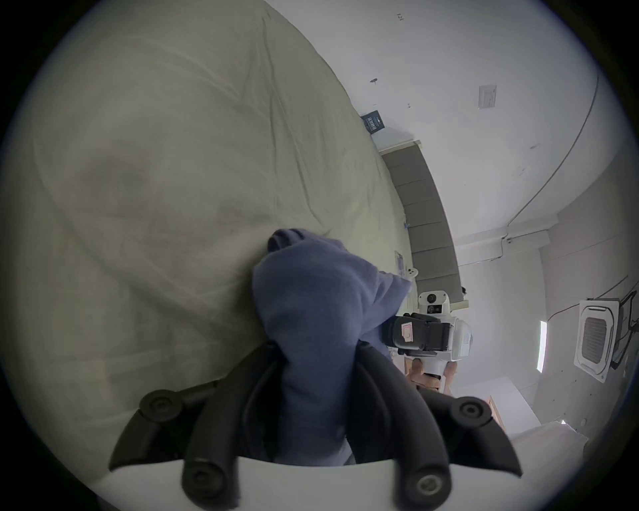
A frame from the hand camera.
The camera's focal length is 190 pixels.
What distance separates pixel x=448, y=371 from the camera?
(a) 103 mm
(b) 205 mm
(b)
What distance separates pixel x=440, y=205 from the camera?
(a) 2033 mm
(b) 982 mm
(b)
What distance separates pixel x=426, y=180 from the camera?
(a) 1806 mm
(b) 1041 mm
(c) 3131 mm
(b)
